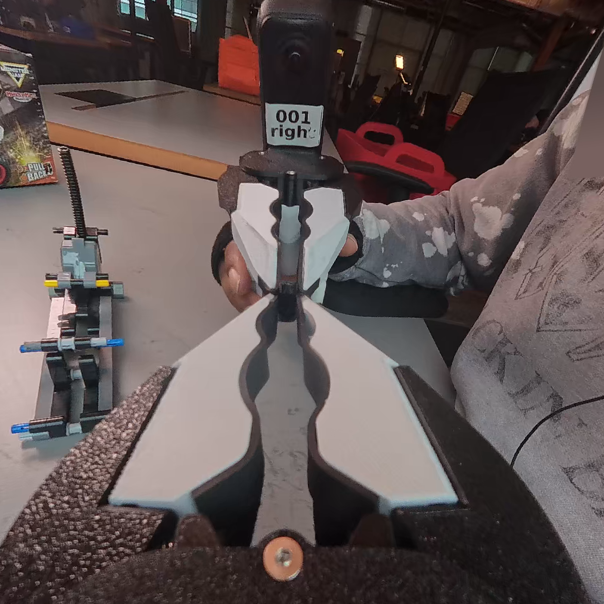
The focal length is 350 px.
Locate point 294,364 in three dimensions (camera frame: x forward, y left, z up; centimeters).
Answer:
(29.1, 0.8, -5.5)

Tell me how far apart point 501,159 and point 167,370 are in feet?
3.550

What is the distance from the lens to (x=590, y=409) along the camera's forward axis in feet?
0.669

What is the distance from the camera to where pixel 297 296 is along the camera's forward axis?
0.143 meters

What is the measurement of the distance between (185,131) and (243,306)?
75.2 cm

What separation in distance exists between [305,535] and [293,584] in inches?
6.05

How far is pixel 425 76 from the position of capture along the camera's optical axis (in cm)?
537.9

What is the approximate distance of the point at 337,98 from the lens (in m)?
4.120

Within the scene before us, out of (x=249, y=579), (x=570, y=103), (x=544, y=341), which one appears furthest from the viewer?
(x=570, y=103)

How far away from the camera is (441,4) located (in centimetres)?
501.7

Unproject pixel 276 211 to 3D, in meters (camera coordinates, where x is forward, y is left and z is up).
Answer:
(0.211, 0.016, 0.052)

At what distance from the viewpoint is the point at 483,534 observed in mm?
56

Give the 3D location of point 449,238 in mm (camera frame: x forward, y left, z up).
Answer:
(413, -168, 70)

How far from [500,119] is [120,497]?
4.091ft

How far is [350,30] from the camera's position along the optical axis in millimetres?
5194

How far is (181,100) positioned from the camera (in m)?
1.217

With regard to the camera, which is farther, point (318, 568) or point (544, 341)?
point (544, 341)

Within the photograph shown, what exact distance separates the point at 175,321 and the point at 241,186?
5.59 inches

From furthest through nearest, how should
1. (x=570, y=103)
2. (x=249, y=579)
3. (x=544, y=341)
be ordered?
(x=570, y=103)
(x=544, y=341)
(x=249, y=579)

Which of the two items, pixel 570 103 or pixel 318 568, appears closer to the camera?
pixel 318 568

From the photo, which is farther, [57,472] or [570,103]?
[570,103]

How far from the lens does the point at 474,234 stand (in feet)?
1.290

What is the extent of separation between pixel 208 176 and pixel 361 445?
0.674 meters
